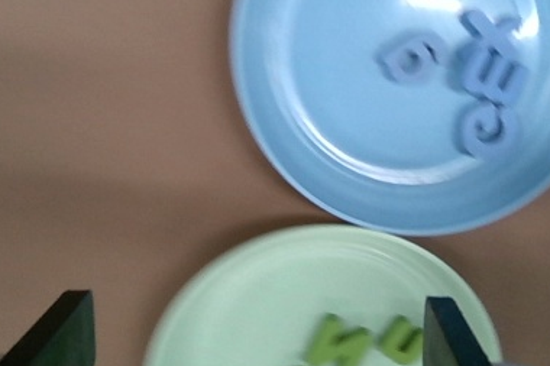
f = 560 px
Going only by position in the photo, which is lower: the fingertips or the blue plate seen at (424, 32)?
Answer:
In the photo, the fingertips appear lower than the blue plate seen at (424, 32).
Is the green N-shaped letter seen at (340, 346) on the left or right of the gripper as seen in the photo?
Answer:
Easy: right.
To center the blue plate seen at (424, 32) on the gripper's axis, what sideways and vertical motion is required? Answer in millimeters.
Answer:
To center the blue plate seen at (424, 32) on the tool axis, the gripper moves 80 millimeters to the right and 92 millimeters up.
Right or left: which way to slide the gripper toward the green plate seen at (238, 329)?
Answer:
I'd say left.
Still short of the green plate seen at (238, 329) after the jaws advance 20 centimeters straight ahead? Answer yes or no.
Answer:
No.
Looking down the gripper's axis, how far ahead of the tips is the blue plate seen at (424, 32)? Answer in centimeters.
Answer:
Looks like 14.8 centimeters.
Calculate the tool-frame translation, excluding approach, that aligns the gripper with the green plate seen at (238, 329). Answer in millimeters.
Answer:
The in-plane displacement from the gripper axis to the green plate seen at (238, 329) amounts to 23 millimeters to the left and 77 millimeters down.
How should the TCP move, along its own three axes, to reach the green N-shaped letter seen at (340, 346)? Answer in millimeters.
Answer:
The gripper should go 36 millimeters to the right, 86 millimeters down and 148 millimeters forward.
